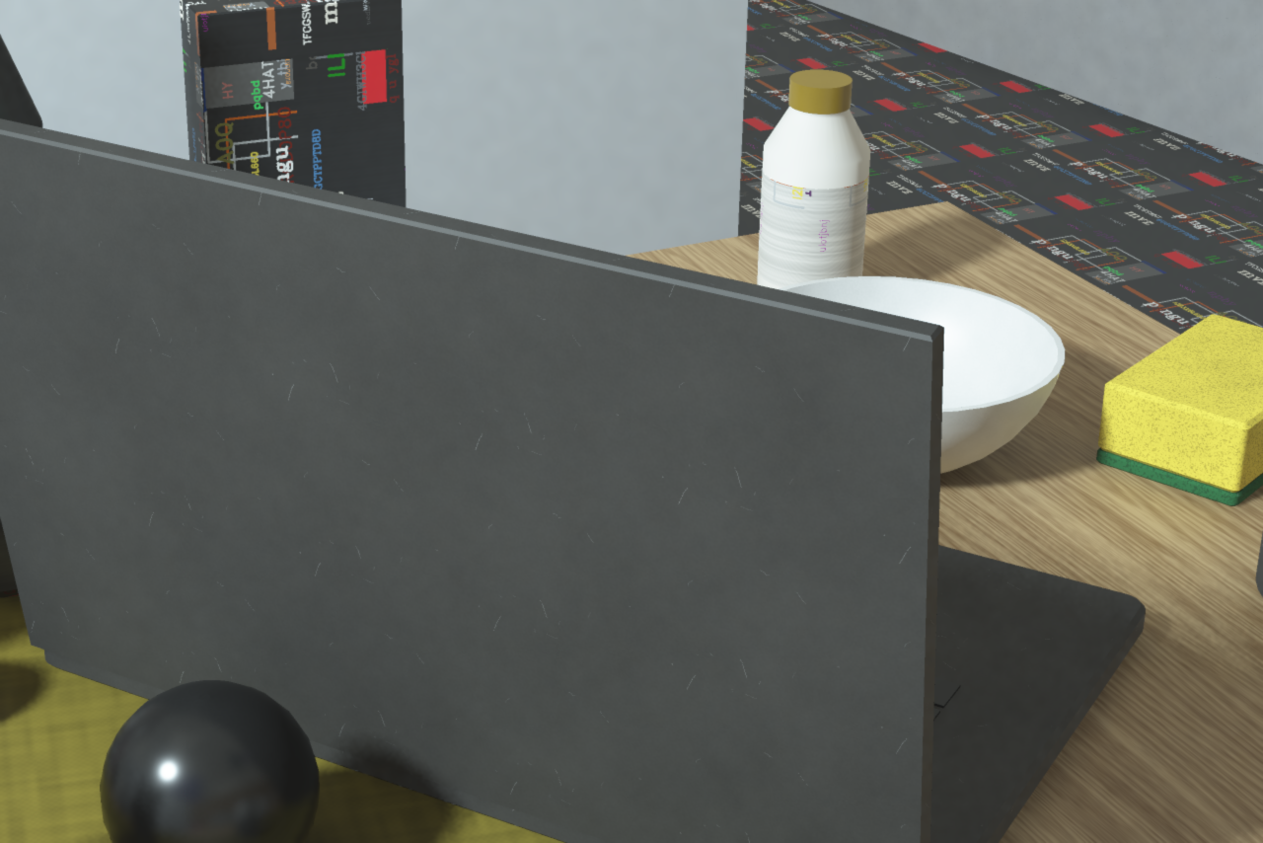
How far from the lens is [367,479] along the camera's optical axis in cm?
71.4

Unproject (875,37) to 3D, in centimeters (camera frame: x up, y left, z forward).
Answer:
(78.8, -50.1, 481.3)

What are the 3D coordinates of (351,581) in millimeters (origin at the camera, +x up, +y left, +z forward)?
(-51, 88, 742)

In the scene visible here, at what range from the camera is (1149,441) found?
3.284 ft

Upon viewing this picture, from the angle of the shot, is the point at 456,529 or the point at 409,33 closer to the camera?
the point at 456,529

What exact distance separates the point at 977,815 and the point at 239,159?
0.495 m

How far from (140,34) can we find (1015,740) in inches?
29.31

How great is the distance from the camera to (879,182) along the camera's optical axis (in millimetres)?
4021

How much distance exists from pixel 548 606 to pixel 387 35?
0.449m

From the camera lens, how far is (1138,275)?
3.657 m

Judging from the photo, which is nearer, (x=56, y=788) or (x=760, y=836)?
(x=760, y=836)

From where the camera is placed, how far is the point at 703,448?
64.2 cm

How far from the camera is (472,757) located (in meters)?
0.757

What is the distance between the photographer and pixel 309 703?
30.87 inches

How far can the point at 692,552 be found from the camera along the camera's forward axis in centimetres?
66.4

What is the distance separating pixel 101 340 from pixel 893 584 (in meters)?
0.270

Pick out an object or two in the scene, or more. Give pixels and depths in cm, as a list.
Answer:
- bottle [814, 186]: 112.8 cm
- sponge [1192, 413]: 98.3 cm
